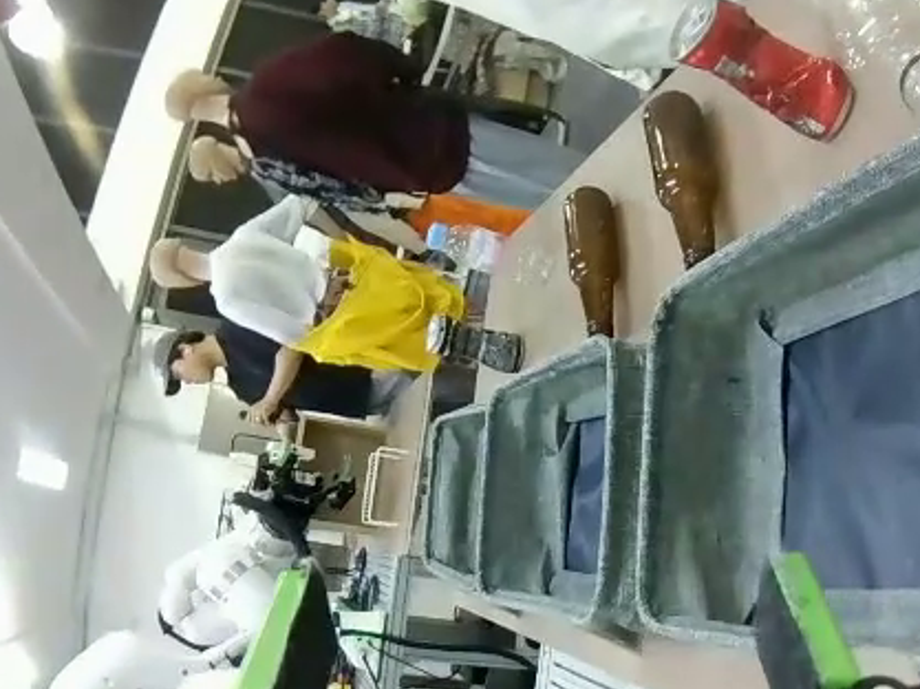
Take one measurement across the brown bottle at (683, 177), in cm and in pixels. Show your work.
Real span: about 5.4 cm
Edges: (653, 183), (716, 172)
Span in pixels = sqrt((716 - 653)^2 + (183 - 172)^2) = 64 px
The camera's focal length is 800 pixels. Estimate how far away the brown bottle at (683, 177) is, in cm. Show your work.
Depth = focal length * real span / span in pixels = 800 * 5.4 / 64 = 67.5 cm
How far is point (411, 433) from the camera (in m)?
2.56
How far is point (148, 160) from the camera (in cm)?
459.1
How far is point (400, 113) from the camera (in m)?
2.12
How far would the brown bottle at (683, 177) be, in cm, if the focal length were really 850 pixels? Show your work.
Depth = focal length * real span / span in pixels = 850 * 5.4 / 64 = 71.7 cm
